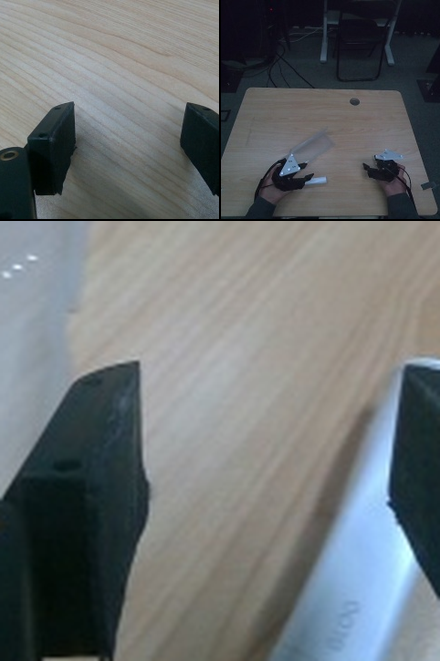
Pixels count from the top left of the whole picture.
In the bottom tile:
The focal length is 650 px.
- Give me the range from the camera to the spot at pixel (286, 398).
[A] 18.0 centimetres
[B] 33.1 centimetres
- A
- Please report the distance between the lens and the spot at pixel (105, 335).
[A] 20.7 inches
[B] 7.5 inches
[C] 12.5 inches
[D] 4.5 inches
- B
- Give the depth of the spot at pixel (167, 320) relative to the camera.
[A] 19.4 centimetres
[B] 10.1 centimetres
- A
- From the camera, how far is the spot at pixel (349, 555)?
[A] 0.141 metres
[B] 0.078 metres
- A
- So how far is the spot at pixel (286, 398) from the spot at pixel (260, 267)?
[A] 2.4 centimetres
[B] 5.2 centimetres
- B
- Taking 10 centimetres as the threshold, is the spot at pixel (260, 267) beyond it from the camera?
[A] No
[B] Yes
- B
